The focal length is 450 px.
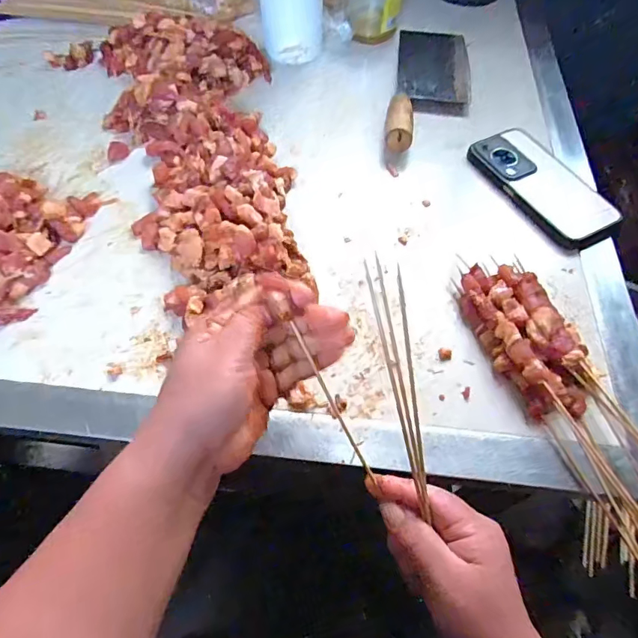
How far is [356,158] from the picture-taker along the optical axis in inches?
20.60

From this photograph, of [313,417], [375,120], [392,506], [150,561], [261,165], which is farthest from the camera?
[375,120]

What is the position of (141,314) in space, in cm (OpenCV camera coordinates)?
(-16.1, -0.4, 41.0)

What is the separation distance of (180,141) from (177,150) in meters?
0.011

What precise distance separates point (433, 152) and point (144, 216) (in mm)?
335

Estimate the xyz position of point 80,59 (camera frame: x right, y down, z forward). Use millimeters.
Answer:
(-316, -344, 601)

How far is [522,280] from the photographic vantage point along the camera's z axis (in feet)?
1.339

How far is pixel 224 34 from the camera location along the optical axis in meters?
0.570

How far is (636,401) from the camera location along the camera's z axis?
0.377m

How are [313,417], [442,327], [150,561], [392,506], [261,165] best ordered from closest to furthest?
1. [150,561]
2. [392,506]
3. [313,417]
4. [442,327]
5. [261,165]

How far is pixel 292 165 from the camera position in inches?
20.31

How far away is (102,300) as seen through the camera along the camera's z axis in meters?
0.416

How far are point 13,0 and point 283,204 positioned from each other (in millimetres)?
557

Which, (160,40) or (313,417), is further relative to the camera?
(160,40)

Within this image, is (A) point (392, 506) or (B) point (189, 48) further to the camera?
(B) point (189, 48)

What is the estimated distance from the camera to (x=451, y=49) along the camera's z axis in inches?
25.02

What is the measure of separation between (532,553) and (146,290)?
756 mm

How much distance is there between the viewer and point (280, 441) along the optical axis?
0.356 m

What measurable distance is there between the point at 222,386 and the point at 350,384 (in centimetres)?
15.3

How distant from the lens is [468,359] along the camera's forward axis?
39.2 centimetres

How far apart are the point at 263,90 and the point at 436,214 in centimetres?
29.3

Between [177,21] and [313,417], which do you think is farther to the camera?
[177,21]

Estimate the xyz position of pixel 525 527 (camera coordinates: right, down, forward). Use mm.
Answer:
(355, 359, 781)
